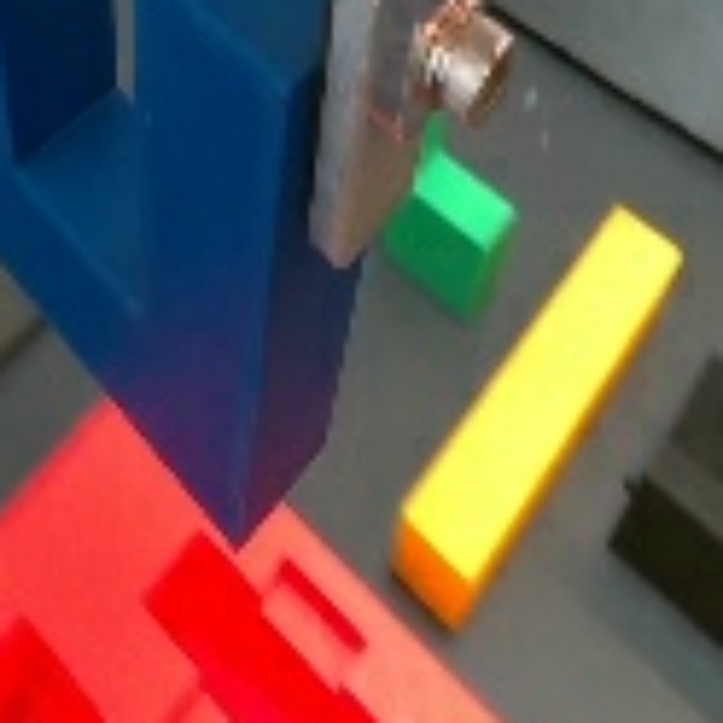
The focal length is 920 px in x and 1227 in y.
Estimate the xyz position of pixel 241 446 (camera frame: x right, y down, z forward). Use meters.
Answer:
(-0.024, 0.012, 0.180)

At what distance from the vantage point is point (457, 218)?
489 millimetres

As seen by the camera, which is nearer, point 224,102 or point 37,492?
point 224,102

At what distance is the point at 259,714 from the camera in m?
0.387

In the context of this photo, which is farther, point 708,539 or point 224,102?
point 708,539

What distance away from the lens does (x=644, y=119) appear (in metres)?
0.618

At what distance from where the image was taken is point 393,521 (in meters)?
0.450

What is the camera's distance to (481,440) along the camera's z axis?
0.433m

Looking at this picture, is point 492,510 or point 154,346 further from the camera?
point 492,510

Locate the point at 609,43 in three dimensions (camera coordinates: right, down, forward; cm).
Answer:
(15.9, -15.6, 62.1)

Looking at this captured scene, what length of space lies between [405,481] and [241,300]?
0.313 meters

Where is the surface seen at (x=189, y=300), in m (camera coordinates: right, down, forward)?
(-0.032, -0.009, 0.167)

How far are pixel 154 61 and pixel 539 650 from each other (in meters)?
0.336

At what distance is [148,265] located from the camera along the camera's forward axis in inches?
6.76

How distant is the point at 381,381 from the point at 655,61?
26.3 centimetres

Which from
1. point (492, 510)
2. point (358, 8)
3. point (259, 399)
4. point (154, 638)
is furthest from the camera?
point (492, 510)

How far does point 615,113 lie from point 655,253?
0.450 feet

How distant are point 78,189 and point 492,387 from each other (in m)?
0.284

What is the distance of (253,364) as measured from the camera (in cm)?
16.3

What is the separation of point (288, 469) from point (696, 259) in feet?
1.376

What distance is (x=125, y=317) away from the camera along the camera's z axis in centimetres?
19.0

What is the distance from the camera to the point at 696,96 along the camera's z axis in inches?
23.77

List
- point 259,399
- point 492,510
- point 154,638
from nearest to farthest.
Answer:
point 259,399, point 154,638, point 492,510
